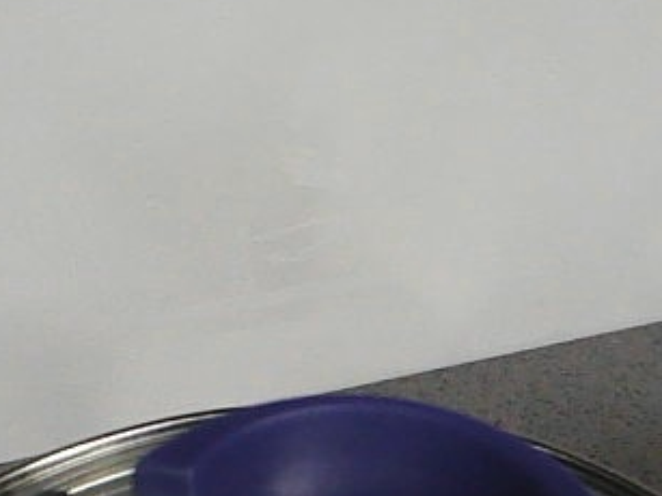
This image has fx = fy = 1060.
Input: camera to the spot at x=361, y=113 distance pls
Report lengths in centimetres.
Output: approximately 39.2 cm
Input: Distance between the spot at x=287, y=380 and the spot at x=7, y=479 please
Report lengths in centimetres.
Output: approximately 24.6 cm
Input: Estimate the camera's range to the spot at x=287, y=380. Report lengths in centimetres.
Output: approximately 44.0 cm
Input: Please tell me the depth of the spot at x=438, y=167 as seen from the camera. Report lengths in centimetres.
Output: approximately 41.7 cm
Input: Say the depth of the spot at x=7, y=479. Report lengths in centimetres.
Output: approximately 19.8 cm
